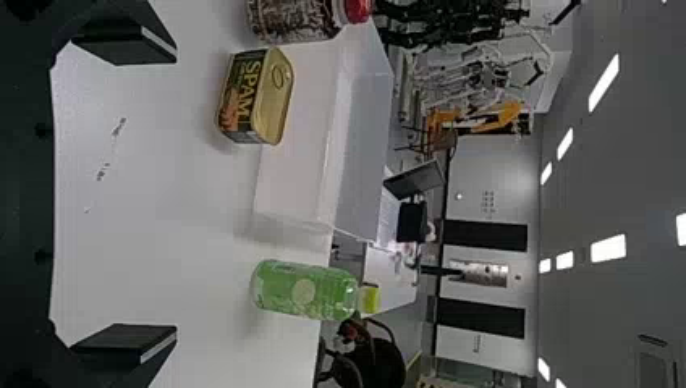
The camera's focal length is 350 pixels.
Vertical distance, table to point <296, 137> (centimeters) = 4.8
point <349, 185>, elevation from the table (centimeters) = 2.4
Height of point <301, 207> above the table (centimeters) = 6.4
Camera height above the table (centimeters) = 25.3
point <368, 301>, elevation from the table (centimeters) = 14.1
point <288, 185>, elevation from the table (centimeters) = 4.3
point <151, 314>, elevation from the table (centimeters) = 0.0
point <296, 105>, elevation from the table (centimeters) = 4.4
